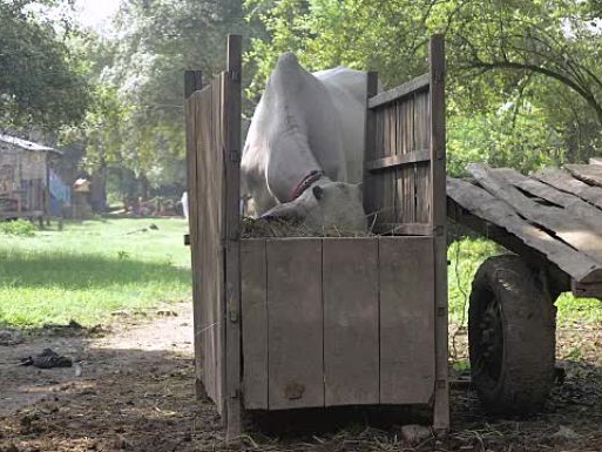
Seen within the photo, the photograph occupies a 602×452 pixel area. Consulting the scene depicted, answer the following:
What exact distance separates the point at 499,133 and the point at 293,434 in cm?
1567

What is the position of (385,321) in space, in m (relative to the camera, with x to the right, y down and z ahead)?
(0.42, 0.47, 5.12)

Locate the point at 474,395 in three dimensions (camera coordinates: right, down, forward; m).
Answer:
(1.06, 1.03, 6.32)

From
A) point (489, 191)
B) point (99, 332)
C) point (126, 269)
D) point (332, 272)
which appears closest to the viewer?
point (332, 272)

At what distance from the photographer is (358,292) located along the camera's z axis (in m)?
5.10

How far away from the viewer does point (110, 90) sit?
22.4 m

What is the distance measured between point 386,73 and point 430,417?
833 cm

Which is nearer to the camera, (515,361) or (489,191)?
(515,361)

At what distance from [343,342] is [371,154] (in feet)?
6.52

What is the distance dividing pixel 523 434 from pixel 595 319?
4930 mm

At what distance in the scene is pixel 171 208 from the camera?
56.0 metres

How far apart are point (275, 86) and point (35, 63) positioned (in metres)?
9.72

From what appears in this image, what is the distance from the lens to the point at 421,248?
5145 millimetres

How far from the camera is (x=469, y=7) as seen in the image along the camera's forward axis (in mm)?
13107

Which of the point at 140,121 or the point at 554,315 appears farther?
the point at 140,121

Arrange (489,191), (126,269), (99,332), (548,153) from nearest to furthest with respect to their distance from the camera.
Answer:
(489,191)
(99,332)
(126,269)
(548,153)

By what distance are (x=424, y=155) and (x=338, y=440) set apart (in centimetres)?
153

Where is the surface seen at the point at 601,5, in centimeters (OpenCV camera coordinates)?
(345, -253, 1187)

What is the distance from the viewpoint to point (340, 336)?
5087 mm

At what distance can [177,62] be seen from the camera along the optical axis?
36.9 metres

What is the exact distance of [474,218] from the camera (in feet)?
20.2

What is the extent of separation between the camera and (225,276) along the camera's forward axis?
505 cm

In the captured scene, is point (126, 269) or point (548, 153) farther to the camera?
point (548, 153)
